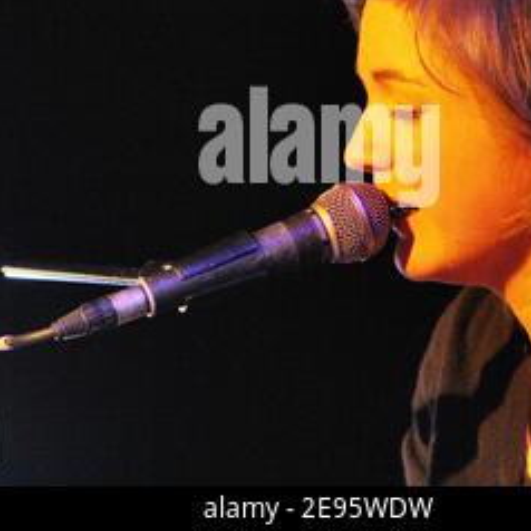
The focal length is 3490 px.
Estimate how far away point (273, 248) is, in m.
1.74
